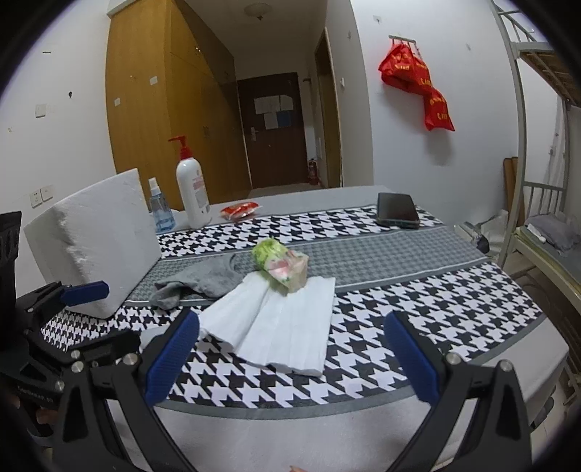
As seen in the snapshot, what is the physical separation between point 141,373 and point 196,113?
6.938 feet

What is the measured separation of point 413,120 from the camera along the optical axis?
3.552ft

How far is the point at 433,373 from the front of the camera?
2.31 inches

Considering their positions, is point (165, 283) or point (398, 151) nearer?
point (165, 283)

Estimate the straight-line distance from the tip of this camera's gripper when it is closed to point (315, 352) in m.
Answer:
0.053

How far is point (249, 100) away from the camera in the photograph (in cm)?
319.3

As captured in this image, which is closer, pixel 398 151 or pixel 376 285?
pixel 376 285

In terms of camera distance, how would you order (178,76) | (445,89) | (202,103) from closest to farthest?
(445,89), (178,76), (202,103)

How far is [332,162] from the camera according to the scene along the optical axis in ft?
8.820

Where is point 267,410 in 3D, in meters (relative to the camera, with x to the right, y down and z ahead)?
(-0.016, 0.113, 0.123)

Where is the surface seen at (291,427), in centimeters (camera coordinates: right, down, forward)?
(0.0, 11.8, 11.0)

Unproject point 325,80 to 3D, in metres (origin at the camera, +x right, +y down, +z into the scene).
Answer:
(0.426, -2.034, 2.140)

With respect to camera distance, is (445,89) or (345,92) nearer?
(445,89)

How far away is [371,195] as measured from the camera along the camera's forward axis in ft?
1.626

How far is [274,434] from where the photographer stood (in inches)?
4.18

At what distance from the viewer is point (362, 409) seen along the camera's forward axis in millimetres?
114

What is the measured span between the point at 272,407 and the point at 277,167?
3.988 metres

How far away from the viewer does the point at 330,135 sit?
99.21 inches

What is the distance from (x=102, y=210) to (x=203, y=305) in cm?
18.6

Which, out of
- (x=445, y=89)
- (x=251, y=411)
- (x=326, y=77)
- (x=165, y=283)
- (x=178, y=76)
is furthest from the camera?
(x=326, y=77)

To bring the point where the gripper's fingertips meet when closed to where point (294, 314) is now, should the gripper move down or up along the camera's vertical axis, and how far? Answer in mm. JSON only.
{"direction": "down", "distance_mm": 25}

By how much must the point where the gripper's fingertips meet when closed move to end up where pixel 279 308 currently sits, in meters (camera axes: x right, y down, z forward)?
(-0.012, 0.024, 0.084)

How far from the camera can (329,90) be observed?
7.233ft

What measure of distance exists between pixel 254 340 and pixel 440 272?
223 millimetres

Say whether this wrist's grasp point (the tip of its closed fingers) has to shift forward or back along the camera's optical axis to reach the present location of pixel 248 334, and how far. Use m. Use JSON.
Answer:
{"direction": "forward", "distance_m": 0.052}

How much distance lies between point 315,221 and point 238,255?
0.153 metres

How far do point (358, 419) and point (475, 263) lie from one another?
25.0 cm
